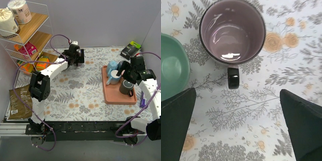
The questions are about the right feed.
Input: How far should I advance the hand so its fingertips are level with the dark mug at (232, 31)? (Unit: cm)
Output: 15.5 centimetres
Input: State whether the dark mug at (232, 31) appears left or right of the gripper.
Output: Left
